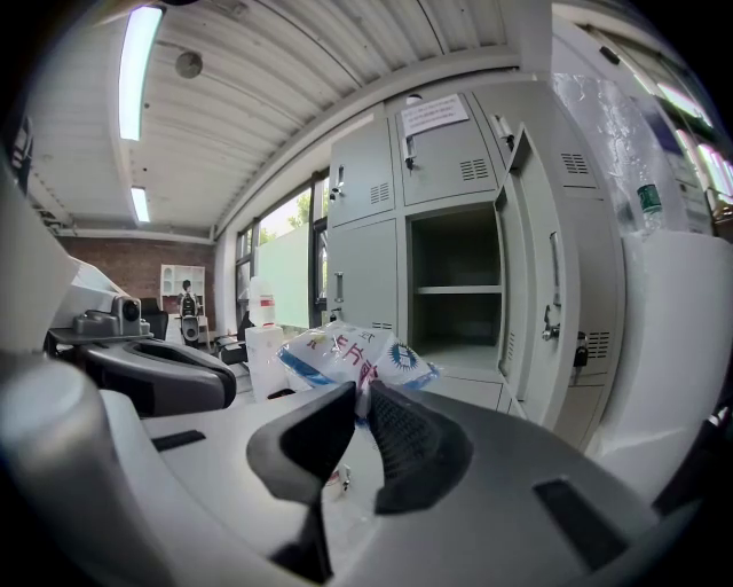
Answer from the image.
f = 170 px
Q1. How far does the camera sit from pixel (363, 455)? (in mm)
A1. roughly 524 millimetres

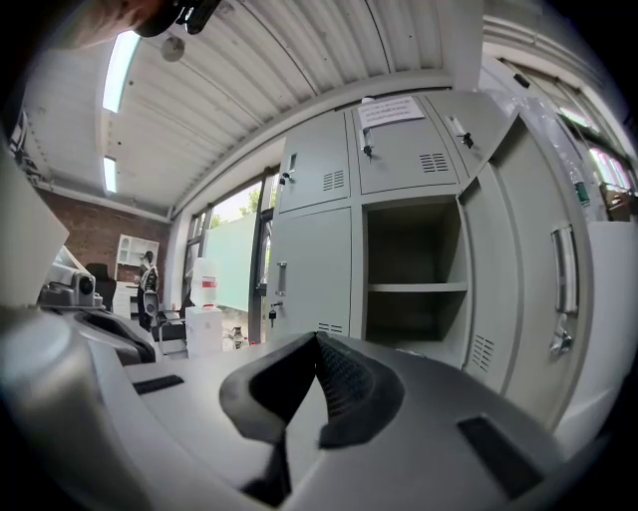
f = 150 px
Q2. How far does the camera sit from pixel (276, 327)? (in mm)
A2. roughly 447 millimetres

